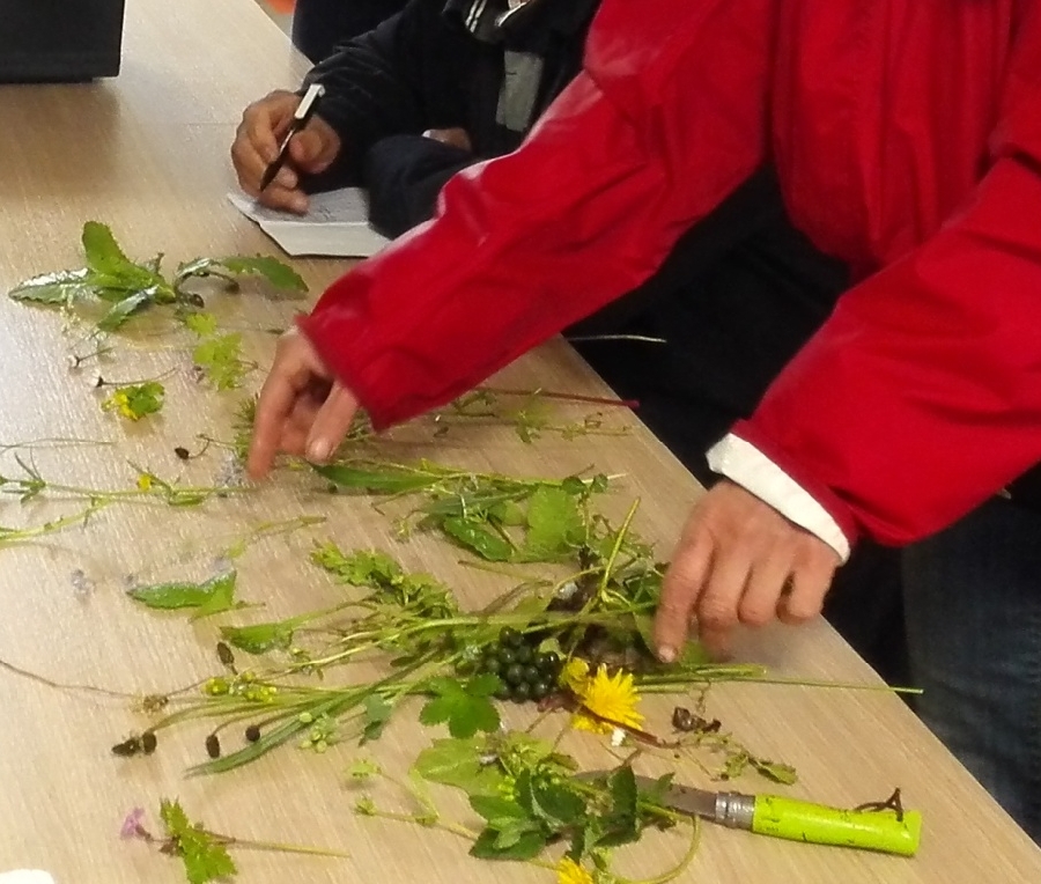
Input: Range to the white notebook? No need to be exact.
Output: 1.8 m
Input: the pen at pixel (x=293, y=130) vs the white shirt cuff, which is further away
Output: the pen
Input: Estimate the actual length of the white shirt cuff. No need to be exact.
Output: 0.1 m
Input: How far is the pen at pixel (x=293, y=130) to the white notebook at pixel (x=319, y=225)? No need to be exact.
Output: 0.1 m
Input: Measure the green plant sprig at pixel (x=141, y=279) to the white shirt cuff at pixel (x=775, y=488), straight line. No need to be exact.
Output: 0.6 m
